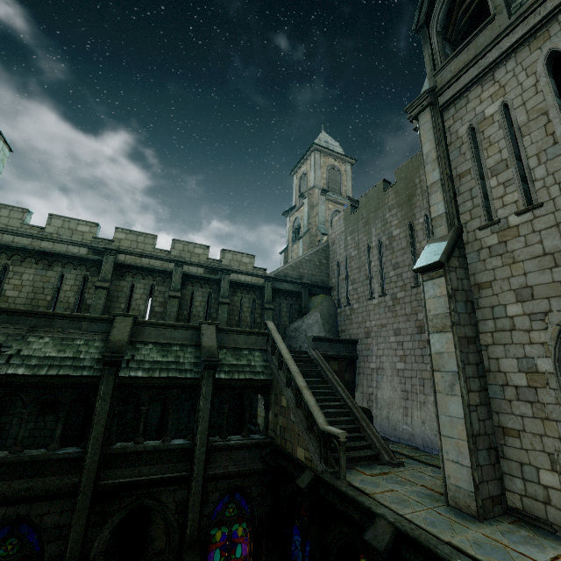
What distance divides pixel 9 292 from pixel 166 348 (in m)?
8.21

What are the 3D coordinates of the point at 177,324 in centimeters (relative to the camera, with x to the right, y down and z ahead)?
(-468, 201, 1274)

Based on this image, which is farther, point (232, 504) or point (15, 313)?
point (232, 504)

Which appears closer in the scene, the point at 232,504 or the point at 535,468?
the point at 535,468

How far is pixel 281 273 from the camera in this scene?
1956 cm

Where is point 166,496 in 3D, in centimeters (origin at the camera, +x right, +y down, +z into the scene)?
(-406, 773, 1003)

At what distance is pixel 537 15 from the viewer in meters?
7.53

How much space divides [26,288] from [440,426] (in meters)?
17.8

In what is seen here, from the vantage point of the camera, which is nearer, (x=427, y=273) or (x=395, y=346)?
(x=427, y=273)

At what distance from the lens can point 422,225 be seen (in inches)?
559

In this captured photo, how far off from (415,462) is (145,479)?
31.4 ft

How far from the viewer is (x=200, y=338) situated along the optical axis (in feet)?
43.1

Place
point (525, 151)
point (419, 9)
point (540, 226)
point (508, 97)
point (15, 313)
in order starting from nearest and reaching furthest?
point (540, 226) < point (525, 151) < point (508, 97) < point (15, 313) < point (419, 9)

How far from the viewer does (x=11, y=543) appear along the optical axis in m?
11.0

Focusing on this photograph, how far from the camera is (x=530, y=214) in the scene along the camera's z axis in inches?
280

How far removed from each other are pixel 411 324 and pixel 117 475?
44.0 feet

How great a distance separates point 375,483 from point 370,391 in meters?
7.23

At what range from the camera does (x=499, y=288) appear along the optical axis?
749cm

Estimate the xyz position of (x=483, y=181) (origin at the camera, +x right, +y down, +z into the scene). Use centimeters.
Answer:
(618, -303, 855)

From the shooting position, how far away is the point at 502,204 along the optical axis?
7.75 meters

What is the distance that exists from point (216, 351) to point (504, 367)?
9.75m

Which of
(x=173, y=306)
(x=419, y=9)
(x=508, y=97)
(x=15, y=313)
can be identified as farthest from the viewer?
(x=173, y=306)

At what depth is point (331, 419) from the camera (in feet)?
35.8
